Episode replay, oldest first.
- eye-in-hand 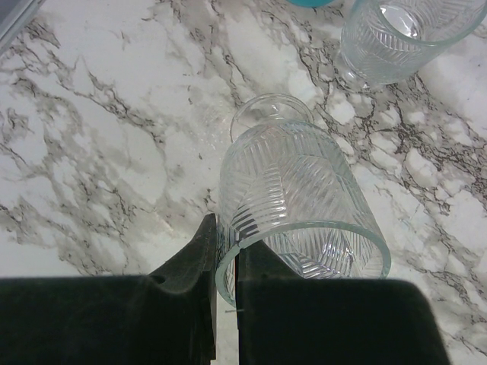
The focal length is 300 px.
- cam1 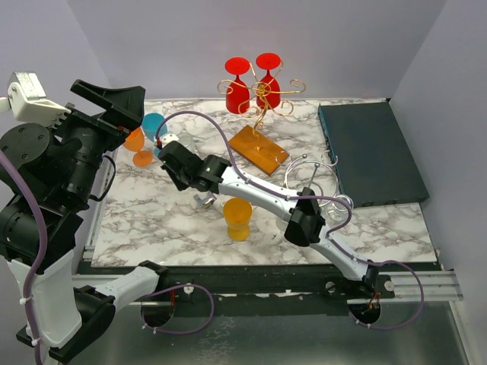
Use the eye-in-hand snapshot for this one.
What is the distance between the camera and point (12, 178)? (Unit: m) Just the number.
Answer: 0.296
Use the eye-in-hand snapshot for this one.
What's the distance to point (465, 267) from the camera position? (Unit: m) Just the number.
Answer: 0.275
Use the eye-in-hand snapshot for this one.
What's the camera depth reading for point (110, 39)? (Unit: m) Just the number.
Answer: 0.290
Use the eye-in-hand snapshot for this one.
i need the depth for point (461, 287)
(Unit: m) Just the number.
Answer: 0.275
